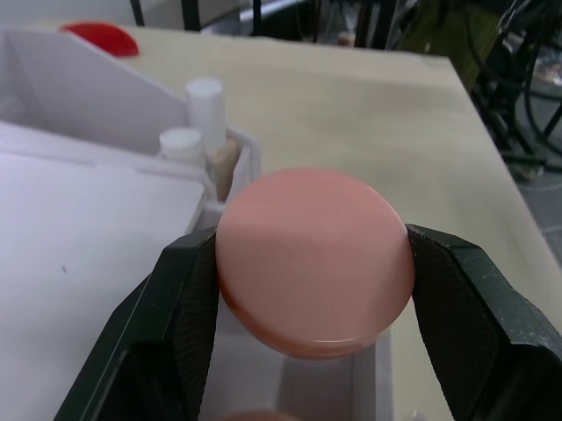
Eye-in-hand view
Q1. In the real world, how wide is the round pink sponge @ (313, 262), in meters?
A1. 0.052

